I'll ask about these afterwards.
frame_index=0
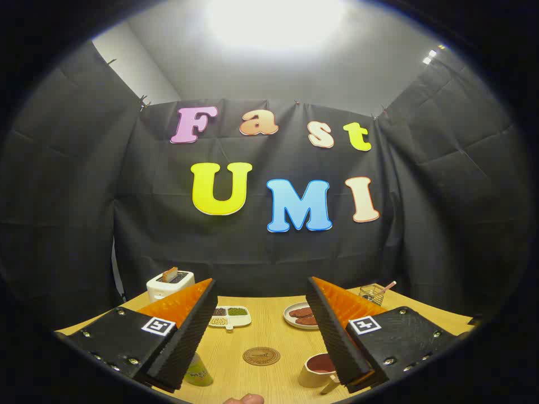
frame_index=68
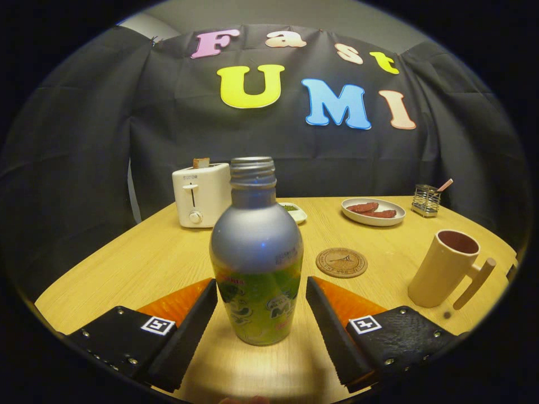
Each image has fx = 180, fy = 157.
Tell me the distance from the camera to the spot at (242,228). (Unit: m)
0.100 meters
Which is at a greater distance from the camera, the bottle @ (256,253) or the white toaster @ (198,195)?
The white toaster
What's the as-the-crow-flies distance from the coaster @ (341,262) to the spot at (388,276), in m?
0.084 meters
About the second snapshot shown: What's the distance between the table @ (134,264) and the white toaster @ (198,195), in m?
0.226 meters
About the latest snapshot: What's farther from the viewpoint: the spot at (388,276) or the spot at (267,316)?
The spot at (388,276)
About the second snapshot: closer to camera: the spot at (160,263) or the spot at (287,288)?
The spot at (287,288)
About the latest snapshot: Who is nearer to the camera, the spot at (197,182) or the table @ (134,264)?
The table @ (134,264)
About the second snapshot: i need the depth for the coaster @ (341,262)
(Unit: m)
0.269 meters
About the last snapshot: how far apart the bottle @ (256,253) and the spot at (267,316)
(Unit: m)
0.067 meters
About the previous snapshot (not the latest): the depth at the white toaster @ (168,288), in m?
0.432 meters
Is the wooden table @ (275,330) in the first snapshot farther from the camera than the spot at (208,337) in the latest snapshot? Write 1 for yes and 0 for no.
1
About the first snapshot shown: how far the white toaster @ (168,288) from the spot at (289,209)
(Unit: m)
0.668 meters
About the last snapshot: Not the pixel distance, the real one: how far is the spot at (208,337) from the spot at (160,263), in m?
0.198 meters
